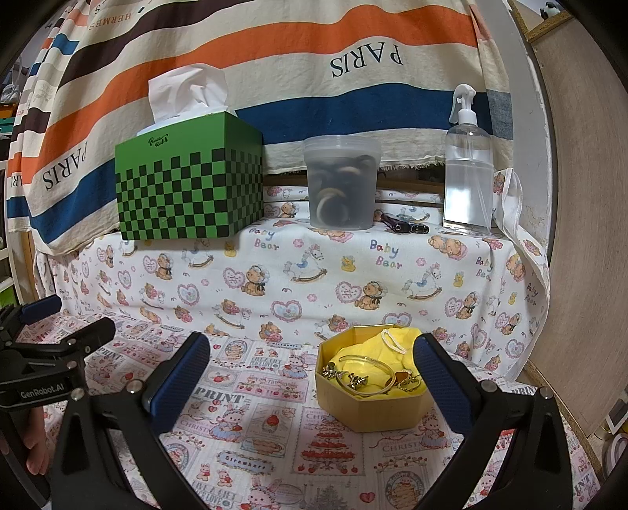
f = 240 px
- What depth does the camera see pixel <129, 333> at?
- That's 27.3 centimeters.
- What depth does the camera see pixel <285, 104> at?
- That's 28.4 centimeters.
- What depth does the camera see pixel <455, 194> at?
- That's 26.6 centimeters.
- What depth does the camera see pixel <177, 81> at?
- That's 21.9 centimeters.
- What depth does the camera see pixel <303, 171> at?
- That's 33.2 centimeters.
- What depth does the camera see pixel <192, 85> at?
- That's 23.1 centimeters.
